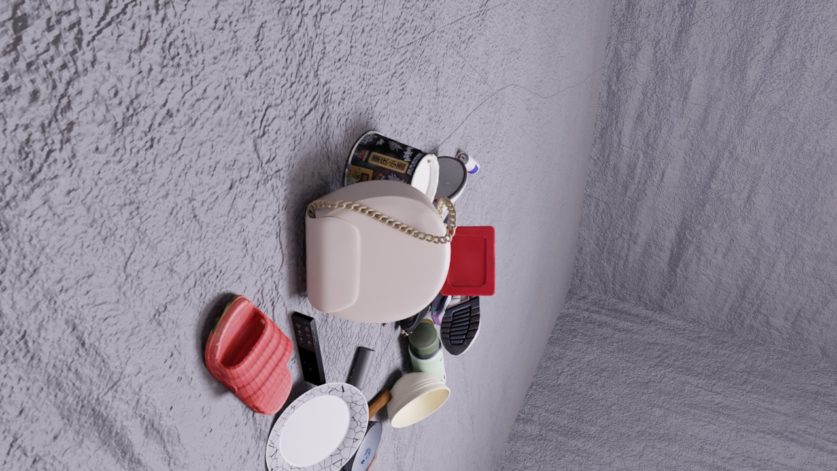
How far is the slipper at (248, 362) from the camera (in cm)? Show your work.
Opposite edges: (215, 325), (290, 391)
True size parallel to the image plane ≈ 13.5 cm
Apparent size = √((290 - 215)² + (391 - 325)²) = 100 px
Focal length ≈ 600 px
Depth = focal length · true size / apparent size = 600 · 13.5 / 100 = 81.0 cm
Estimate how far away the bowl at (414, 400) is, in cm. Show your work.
Opposite edges: (390, 393), (450, 393)
True size parallel to the image plane ≈ 13.4 cm
Apparent size = 450 - 390 = 60 px
Depth = focal length · true size / apparent size = 600 · 13.4 / 60 = 134.0 cm
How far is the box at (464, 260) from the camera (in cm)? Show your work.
Opposite edges: (467, 226), (467, 296)
True size parallel to the image plane ≈ 15.3 cm
Apparent size = 296 - 226 = 70 px
Depth = focal length · true size / apparent size = 600 · 15.3 / 70 = 131.1 cm
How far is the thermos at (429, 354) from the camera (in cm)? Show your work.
Opposite edges: (427, 319), (440, 380)
True size parallel to the image plane ≈ 14.5 cm
Apparent size = √((440 - 427)² + (380 - 319)²) = 62 px
Depth = focal length · true size / apparent size = 600 · 14.5 / 62 = 140.3 cm
